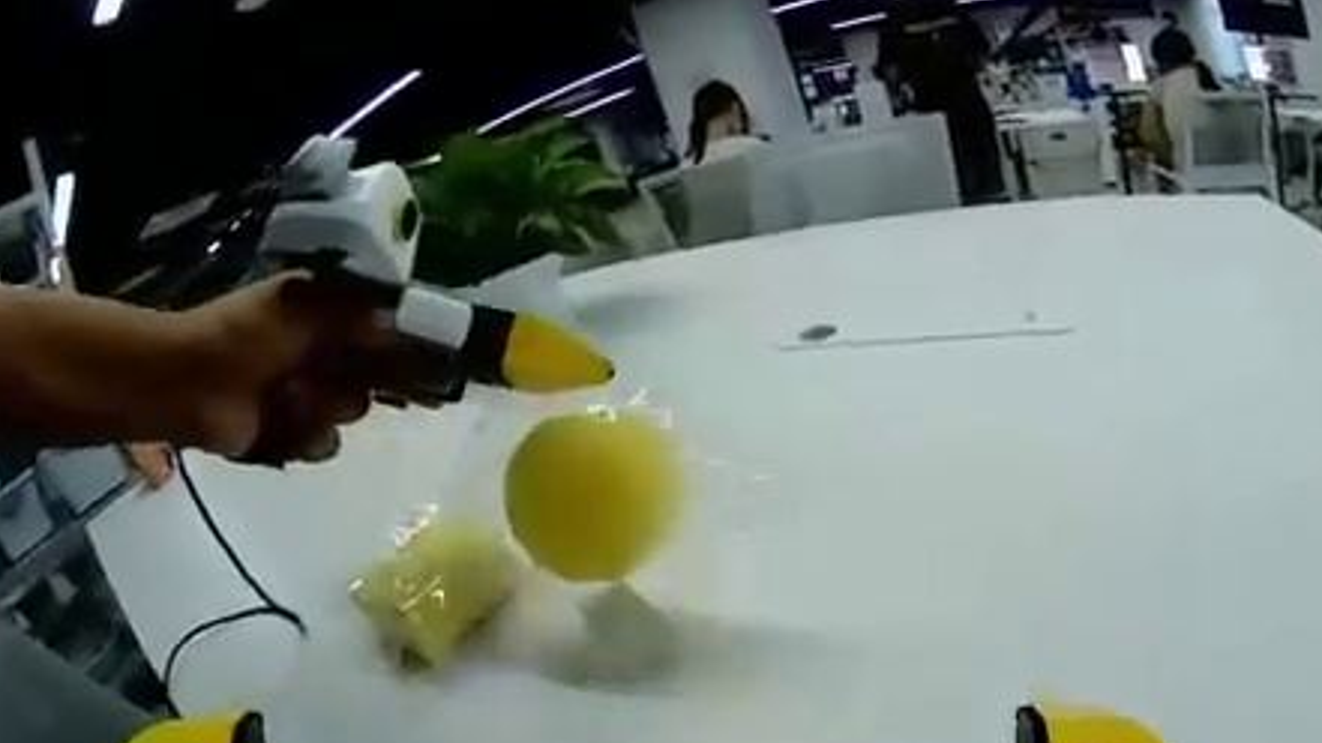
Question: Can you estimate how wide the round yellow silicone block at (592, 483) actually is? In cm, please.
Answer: 8.1 centimeters

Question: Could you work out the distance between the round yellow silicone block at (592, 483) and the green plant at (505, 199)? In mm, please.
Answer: 631 millimeters

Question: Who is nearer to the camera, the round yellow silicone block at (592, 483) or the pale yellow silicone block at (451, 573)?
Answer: the round yellow silicone block

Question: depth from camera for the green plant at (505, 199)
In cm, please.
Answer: 77.8 centimeters

